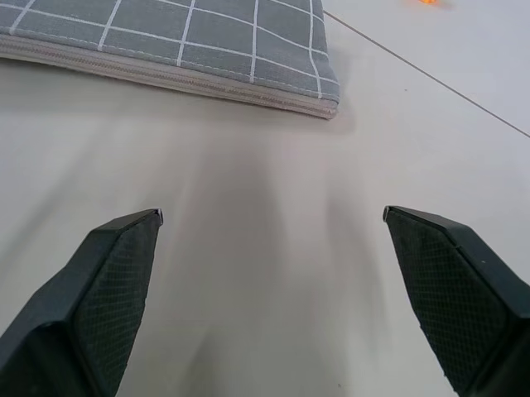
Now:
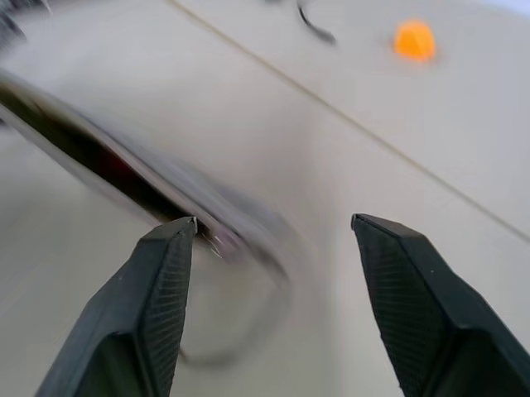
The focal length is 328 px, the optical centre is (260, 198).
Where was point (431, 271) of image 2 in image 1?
on the gripper
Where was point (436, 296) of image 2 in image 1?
on the gripper
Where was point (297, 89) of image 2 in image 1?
hidden
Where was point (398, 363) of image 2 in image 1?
on the gripper
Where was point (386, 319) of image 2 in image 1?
on the gripper
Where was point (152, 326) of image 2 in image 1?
on the gripper
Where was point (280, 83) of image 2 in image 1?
hidden
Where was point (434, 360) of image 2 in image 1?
on the gripper
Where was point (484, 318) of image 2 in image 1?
on the gripper
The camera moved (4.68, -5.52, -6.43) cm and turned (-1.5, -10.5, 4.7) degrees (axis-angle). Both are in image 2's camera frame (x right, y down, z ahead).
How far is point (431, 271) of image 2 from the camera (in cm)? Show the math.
Same point in image 1: it moves with the camera, so can't triangulate
Estimated depth: about 6.6 cm
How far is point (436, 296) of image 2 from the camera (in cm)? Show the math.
Same point in image 1: it moves with the camera, so can't triangulate
Estimated depth: about 6.1 cm
